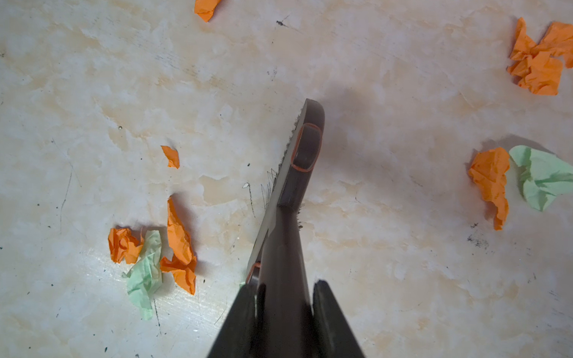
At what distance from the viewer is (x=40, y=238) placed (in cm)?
25.5

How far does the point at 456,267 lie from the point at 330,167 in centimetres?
17.7

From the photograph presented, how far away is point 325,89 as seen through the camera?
0.287 m

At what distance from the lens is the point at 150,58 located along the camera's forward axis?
0.267 metres

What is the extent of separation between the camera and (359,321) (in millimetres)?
288

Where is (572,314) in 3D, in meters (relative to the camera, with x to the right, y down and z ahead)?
(0.328, 0.144, 0.316)

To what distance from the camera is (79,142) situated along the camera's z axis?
10.18 inches

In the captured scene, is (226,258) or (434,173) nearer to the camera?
(226,258)

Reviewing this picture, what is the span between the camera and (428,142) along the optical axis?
30.0 cm

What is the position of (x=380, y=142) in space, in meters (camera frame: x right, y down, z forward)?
(0.109, -0.042, 0.294)

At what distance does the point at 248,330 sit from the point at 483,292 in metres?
0.339

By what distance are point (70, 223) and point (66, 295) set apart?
0.064m

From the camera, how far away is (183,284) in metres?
0.260

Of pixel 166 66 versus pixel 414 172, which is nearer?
pixel 166 66

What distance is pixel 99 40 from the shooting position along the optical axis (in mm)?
261

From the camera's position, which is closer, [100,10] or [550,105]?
[100,10]

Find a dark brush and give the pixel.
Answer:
[300,154]

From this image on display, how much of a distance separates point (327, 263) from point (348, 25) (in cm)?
25.9
